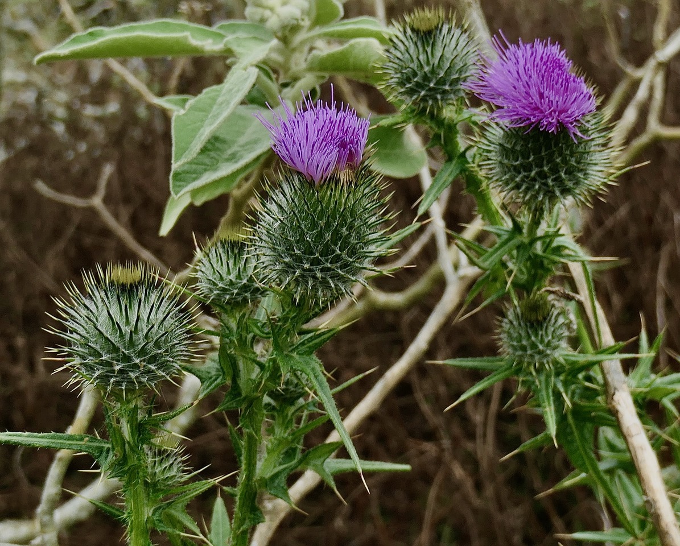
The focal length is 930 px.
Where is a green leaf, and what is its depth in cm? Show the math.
Location: (139, 41)
Endpoints: (36, 57), (225, 37)
Size in the image = √((225 − 36)² + (57 − 37)²) = 190 px
Real size ≈ 5.8 cm
Distance from the camera = focal length × real size / size in the image = 930 × 5.8 / 190 = 28.4 cm
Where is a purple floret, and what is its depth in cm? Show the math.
Location: (533, 87)
Endpoints: (480, 65), (592, 111)
Size in the image = √((592 − 480)² + (111 − 65)²) = 121 px
Real size ≈ 3.2 cm
Distance from the camera = focal length × real size / size in the image = 930 × 3.2 / 121 = 24.6 cm
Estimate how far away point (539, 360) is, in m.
0.263
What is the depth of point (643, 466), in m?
0.245
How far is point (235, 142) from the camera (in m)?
0.281
